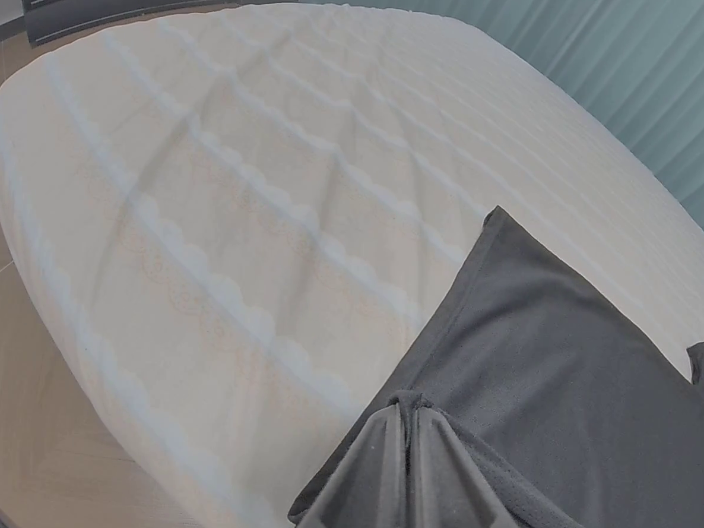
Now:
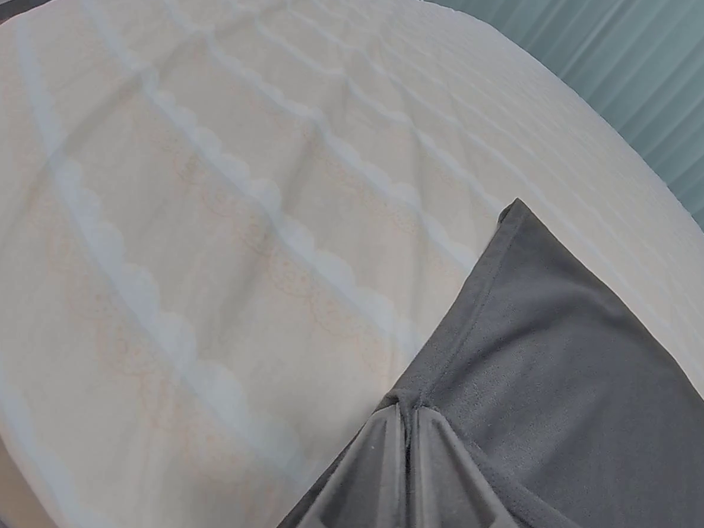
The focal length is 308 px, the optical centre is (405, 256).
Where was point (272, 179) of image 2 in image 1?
[309, 204]
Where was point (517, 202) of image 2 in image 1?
[498, 208]
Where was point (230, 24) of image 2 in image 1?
[247, 62]
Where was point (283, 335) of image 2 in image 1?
[331, 317]
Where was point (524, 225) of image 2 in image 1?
[504, 227]
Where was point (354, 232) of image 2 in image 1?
[372, 241]
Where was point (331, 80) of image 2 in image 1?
[340, 112]
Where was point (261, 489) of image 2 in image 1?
[325, 421]
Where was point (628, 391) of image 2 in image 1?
[595, 356]
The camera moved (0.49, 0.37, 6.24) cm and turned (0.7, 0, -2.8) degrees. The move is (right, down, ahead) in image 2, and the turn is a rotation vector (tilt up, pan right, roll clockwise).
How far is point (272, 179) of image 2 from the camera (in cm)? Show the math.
In image 1: (309, 204)
Lens distortion: too large to triangulate
Depth ≈ 16.4 cm
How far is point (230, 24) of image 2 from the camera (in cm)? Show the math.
In image 1: (247, 62)
Lens distortion: too large to triangulate
Depth ≈ 24.2 cm
